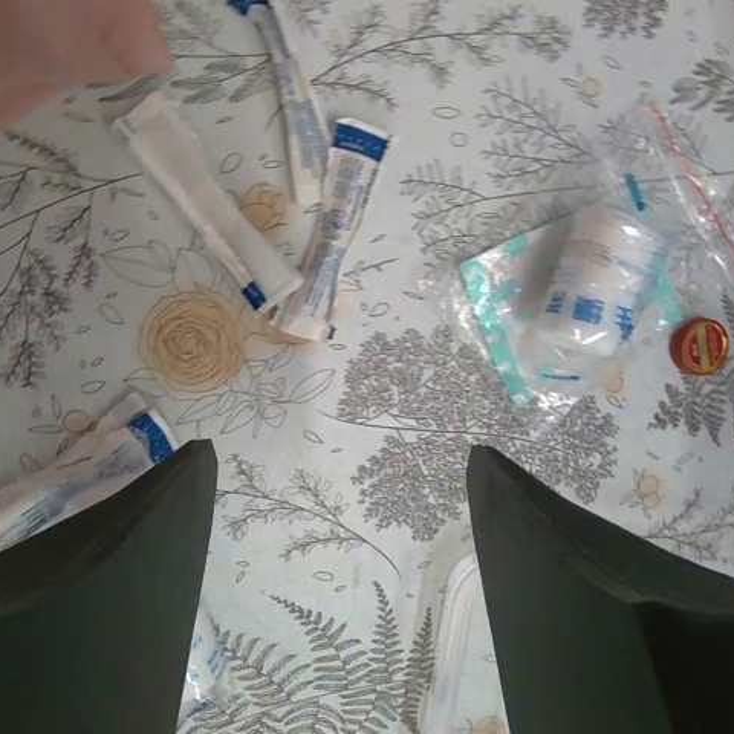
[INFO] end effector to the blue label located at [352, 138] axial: 0.140 meters.
